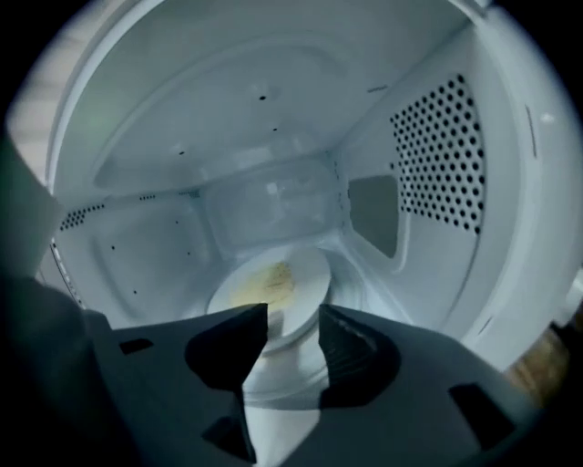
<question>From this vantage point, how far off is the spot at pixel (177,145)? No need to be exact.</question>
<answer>11 cm</answer>
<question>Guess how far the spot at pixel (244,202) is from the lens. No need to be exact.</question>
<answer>28 cm</answer>
